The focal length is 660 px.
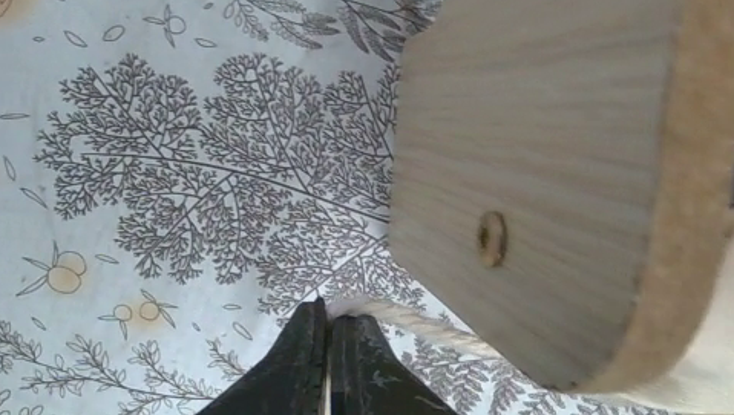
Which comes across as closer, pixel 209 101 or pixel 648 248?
pixel 648 248

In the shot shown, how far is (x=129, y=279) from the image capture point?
0.224 meters

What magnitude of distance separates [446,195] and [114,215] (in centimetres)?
11.6

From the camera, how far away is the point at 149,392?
230 mm

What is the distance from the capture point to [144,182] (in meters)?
0.220

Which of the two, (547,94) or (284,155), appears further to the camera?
(284,155)

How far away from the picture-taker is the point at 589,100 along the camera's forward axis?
0.107 m

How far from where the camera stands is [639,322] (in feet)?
0.309

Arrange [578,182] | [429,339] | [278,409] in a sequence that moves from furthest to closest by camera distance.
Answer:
[429,339] → [578,182] → [278,409]

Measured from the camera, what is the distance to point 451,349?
249 millimetres

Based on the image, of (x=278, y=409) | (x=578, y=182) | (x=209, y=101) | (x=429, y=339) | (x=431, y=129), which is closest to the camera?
(x=278, y=409)

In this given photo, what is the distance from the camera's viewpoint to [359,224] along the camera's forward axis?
9.31 inches

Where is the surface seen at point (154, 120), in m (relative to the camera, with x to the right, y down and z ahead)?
(-0.071, -0.029, 0.218)

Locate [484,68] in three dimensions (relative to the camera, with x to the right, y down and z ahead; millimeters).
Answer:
(27, -31, 151)

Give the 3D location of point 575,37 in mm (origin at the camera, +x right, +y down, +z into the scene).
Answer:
(35, -28, 112)

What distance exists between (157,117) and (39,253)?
0.061m

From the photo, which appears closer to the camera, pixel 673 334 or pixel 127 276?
pixel 673 334

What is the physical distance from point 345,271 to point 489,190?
4.05 inches

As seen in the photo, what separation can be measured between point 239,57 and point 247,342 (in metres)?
0.099

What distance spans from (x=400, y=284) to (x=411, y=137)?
0.058 m

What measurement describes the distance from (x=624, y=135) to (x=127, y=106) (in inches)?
6.61

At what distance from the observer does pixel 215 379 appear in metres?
0.234

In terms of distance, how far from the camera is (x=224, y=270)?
229 mm
